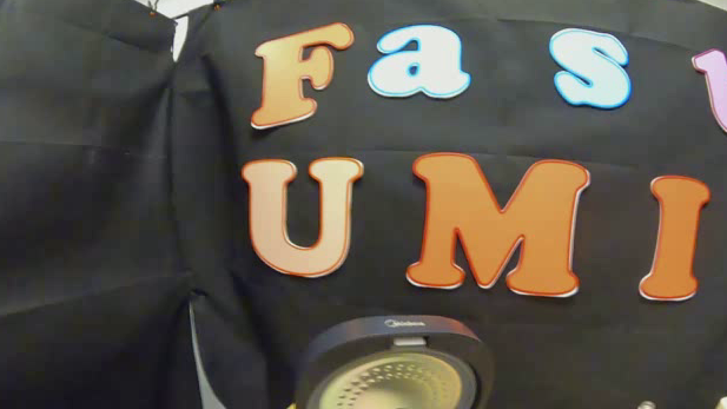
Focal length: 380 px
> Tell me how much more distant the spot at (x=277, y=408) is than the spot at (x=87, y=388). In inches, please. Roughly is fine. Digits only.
17
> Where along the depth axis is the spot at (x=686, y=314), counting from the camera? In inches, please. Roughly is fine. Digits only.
23
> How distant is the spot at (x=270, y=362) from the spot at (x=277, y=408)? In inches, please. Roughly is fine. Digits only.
9
